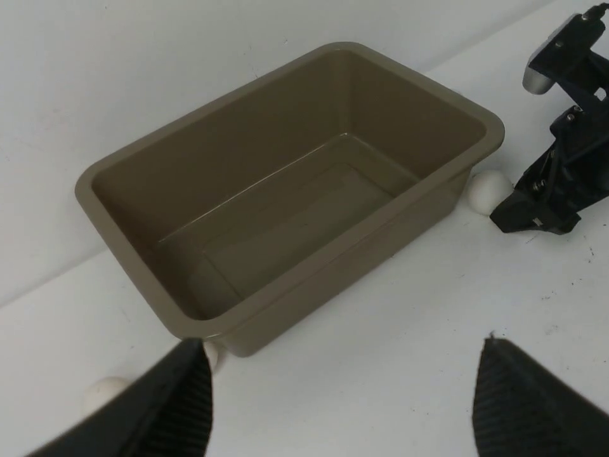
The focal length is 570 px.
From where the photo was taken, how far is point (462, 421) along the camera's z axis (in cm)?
39.4

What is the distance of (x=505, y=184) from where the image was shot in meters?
0.519

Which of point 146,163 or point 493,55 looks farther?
point 493,55

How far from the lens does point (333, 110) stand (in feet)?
1.998

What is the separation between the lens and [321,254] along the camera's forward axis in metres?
0.396

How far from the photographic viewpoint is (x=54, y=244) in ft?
1.792

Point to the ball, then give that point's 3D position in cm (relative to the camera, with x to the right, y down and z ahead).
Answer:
(489, 192), at (16.8, -3.3, 51.6)

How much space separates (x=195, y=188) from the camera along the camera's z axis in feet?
1.794

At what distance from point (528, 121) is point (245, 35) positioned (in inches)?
12.78

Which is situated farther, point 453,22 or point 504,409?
point 453,22

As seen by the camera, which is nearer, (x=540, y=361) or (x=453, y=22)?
(x=540, y=361)

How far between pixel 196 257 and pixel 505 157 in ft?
1.085

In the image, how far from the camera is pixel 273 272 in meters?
0.505

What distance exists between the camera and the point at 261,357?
1.468ft

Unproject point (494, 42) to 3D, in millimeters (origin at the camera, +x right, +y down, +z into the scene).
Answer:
(254, -249, 761)

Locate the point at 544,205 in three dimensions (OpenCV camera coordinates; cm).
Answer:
(19.4, -1.9, 45.7)

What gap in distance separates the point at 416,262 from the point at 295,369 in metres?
0.146

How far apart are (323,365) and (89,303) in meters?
0.236
